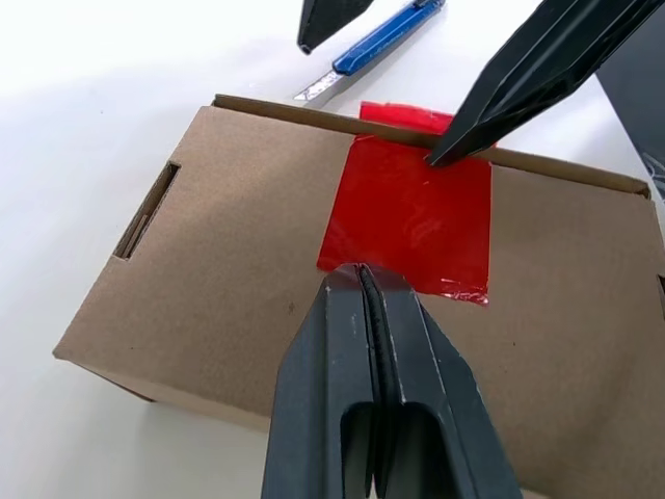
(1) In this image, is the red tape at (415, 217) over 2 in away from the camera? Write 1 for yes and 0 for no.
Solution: 1
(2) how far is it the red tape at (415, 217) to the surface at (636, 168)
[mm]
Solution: 167
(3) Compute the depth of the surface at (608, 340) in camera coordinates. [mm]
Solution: 97
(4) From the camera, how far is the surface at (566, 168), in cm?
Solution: 12.1
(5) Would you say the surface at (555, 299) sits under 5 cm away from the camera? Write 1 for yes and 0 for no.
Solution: 0
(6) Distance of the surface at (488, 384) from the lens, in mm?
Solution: 93
